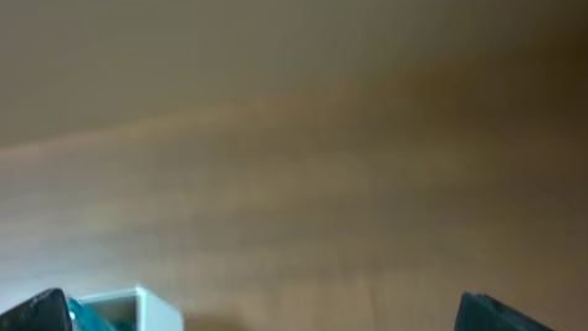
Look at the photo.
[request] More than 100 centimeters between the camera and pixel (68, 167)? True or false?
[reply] False
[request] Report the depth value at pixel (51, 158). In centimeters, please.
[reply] 58.2 centimeters
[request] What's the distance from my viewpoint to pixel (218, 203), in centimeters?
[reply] 51.0 centimeters
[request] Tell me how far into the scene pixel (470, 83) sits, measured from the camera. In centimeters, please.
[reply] 57.0 centimeters
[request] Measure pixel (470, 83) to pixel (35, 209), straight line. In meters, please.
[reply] 0.627 meters
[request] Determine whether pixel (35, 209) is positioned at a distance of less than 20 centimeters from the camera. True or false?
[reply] False
